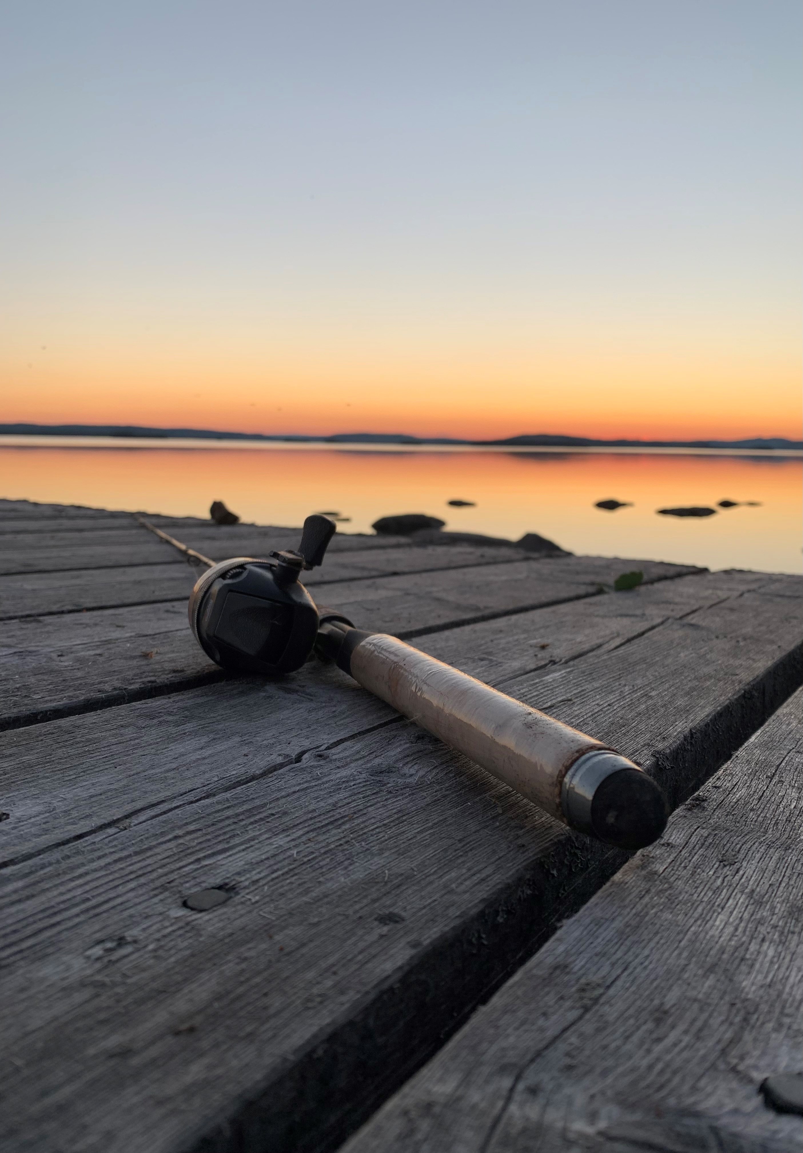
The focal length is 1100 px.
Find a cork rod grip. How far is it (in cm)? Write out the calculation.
Position in the image: (515, 744)
Opposite edges: (352, 647), (663, 829)
Apparent size = √((663 - 352)² + (829 - 647)²) = 360 px
True size ≈ 18.3 cm
Distance from the camera = focal length × true size / apparent size = 1100 × 18.3 / 360 = 55.9 cm
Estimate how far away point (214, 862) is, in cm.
52.3
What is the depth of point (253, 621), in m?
0.744
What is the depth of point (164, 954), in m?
0.462
